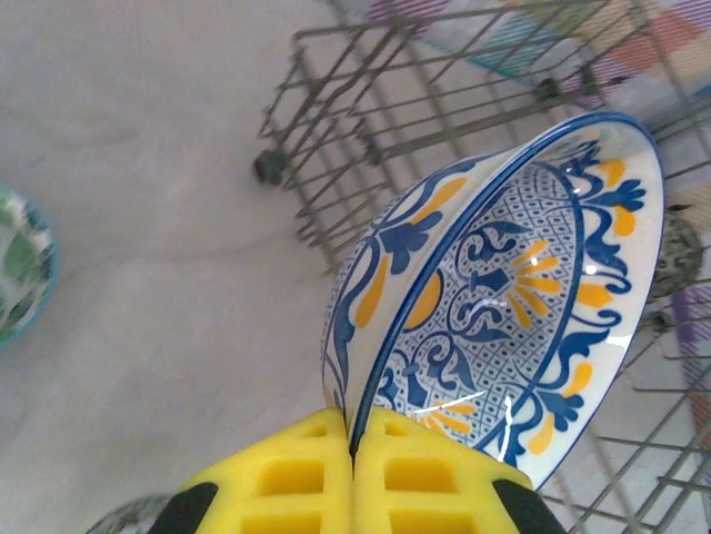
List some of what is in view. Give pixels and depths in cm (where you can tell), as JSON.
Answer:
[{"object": "bowl", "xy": [511, 289], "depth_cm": 15.9}, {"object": "rack wires", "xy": [367, 111]}]

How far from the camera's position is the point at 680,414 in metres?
0.633

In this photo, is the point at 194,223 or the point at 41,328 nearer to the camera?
the point at 41,328

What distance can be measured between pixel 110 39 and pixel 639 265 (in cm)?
46.6

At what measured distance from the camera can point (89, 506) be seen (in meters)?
0.315

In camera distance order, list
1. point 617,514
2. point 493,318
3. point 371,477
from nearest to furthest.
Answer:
point 371,477 < point 493,318 < point 617,514

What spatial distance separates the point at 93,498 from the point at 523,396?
32.3 cm

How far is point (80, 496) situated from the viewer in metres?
0.314

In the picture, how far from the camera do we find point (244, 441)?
0.370 meters

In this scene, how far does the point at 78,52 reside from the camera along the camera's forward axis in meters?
0.390

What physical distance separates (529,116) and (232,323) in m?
0.521

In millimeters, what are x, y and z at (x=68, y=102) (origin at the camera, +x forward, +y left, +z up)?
(376, 245, 144)

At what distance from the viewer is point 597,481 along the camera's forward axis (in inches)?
20.63

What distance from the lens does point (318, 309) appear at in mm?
429

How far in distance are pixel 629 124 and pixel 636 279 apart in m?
0.057

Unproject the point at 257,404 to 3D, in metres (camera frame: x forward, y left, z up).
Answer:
(0.382, 0.081, -0.119)

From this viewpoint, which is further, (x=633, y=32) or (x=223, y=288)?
(x=633, y=32)

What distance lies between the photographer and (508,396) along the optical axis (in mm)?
155
